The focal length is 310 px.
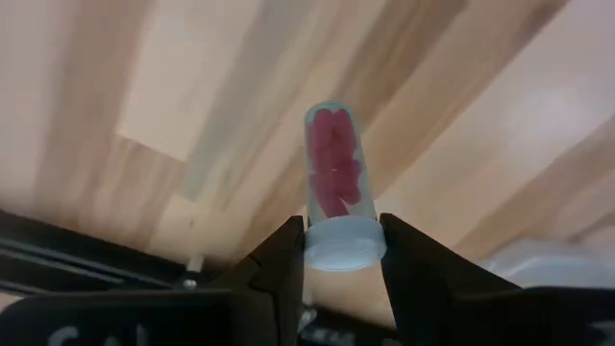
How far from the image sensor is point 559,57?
0.174 meters

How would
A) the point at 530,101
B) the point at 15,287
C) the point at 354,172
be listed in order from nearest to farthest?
the point at 354,172, the point at 530,101, the point at 15,287

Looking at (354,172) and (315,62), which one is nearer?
(354,172)

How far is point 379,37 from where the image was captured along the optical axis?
163mm

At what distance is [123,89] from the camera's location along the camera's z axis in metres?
0.173

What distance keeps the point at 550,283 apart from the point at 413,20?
0.233m

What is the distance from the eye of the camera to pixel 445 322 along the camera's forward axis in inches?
2.40

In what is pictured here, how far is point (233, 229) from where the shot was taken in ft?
0.797

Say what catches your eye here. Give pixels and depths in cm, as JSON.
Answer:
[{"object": "pink vial", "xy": [334, 183], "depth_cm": 10.5}]

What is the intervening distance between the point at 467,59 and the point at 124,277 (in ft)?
0.936

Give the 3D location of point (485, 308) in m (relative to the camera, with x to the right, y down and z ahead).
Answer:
(0.028, 0.021, 0.049)

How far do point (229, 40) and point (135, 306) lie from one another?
153 millimetres

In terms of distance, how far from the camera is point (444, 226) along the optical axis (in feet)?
0.829

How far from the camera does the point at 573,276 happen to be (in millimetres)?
246

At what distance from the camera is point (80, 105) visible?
177 mm

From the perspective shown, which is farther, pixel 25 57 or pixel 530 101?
pixel 530 101

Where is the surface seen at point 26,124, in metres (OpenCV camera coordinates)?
(-0.168, -0.031, 0.183)

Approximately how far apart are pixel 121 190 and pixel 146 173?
2.6 centimetres
